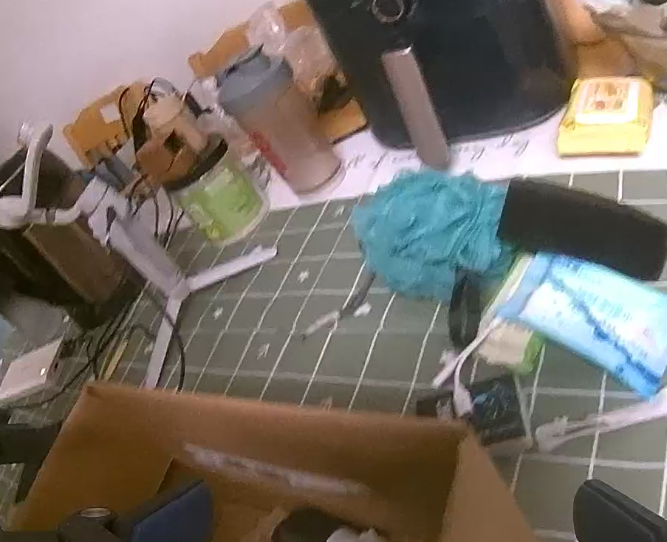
What's the camera depth reading for the spot at pixel [4, 261]? Answer in a sentence. Measured from the camera, the spot at pixel [4, 261] is 63.0 centimetres away.
Could you check which is nearer to the camera, the teal bath pouf at pixel [425, 236] or the yellow packet at pixel [606, 113]? Answer in a sentence. Of the two, the teal bath pouf at pixel [425, 236] and the yellow packet at pixel [606, 113], the one nearest the camera is the teal bath pouf.
How far is the blue packet at pixel [602, 317] from me, looking through this camera? Answer in a sentence. The z-distance from the camera to the blue packet at pixel [602, 317] is 34.1 centimetres.
Checking: how far is the teal bath pouf at pixel [425, 236] from the green tub at pixel [219, 199]? Answer in a sentence. The actual distance between the teal bath pouf at pixel [425, 236] and the green tub at pixel [219, 199] is close to 34.0 centimetres.
